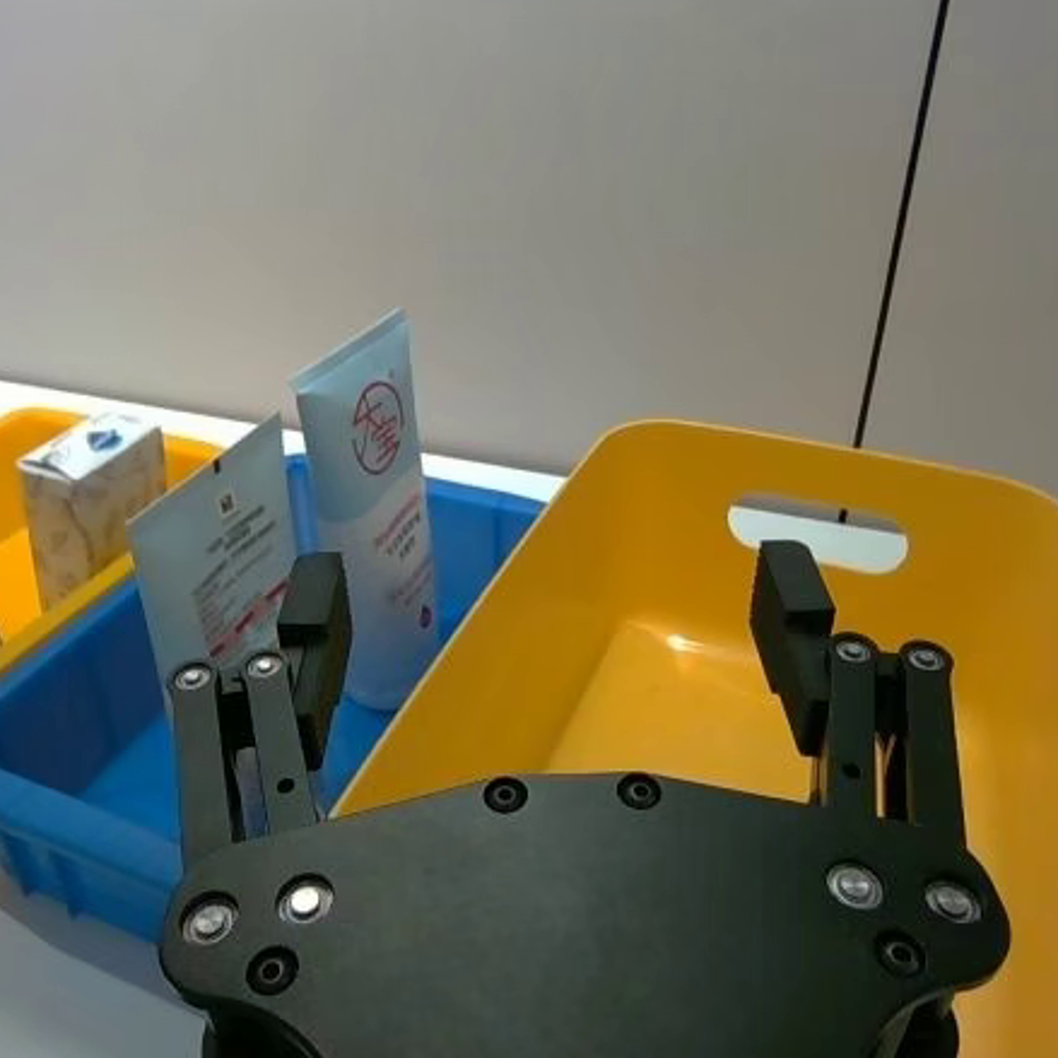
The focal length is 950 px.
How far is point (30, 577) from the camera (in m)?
0.53
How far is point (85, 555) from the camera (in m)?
0.45
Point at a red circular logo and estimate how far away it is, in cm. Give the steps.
Pixel: (377, 425)
Edge pixels: (378, 381), (378, 473)
Apparent span = 473 - 381 = 92 px
Actual span ≈ 3.7 cm
Distance from the camera = focal length · actual span / apparent span = 950 · 3.7 / 92 = 38.2 cm
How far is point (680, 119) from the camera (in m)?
0.52
